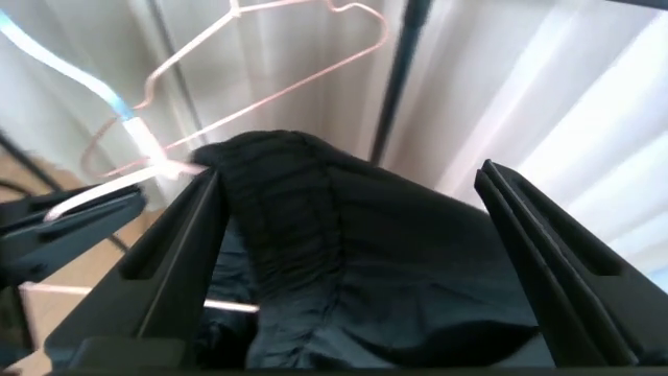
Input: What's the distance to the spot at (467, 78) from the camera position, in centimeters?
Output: 62.9 cm
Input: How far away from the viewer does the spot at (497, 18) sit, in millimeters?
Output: 522 mm
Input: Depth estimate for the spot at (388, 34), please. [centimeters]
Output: 57.0 cm
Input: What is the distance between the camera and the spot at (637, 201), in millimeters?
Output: 831 mm
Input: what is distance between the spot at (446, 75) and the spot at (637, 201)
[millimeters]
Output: 631 mm
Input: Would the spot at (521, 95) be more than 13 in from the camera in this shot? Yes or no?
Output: yes
